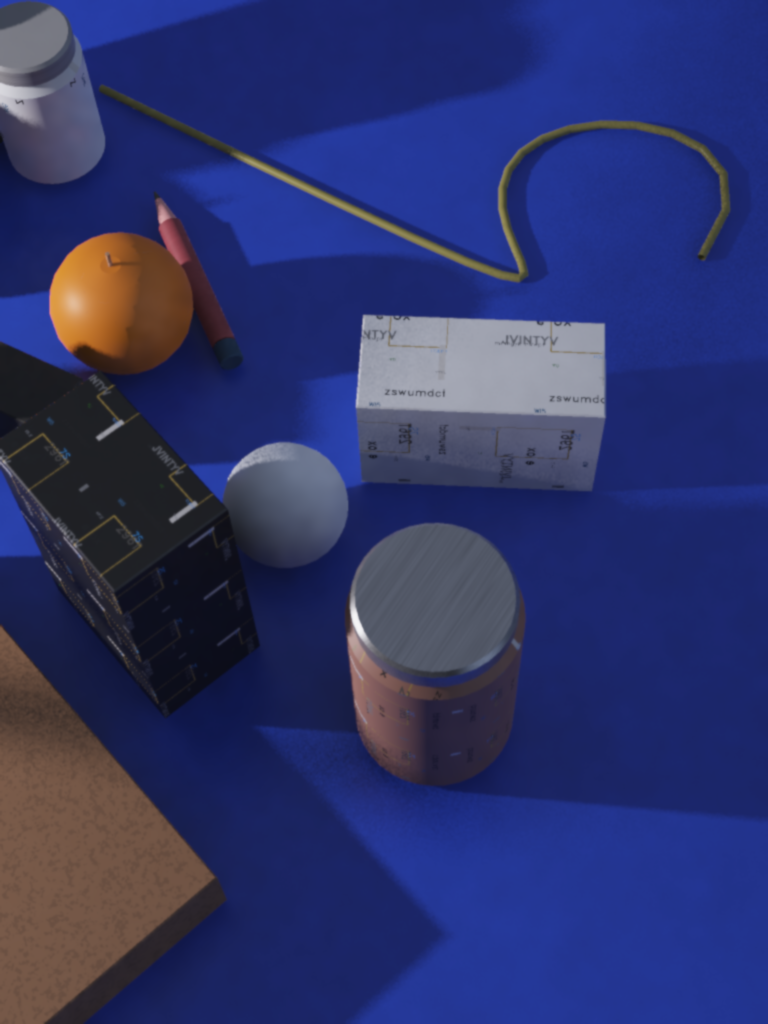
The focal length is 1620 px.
viewer distance to pixel column 65, row 70 - 37 inches
range to the marker located at column 199, row 288 - 37 inches
the marker located at column 199, row 288 distance from the box located at column 480, row 402 - 8 inches
pixel column 629, row 1015 to pixel column 125, row 598 dist - 12 inches
pixel column 337, row 187 depth from viewpoint - 39 inches
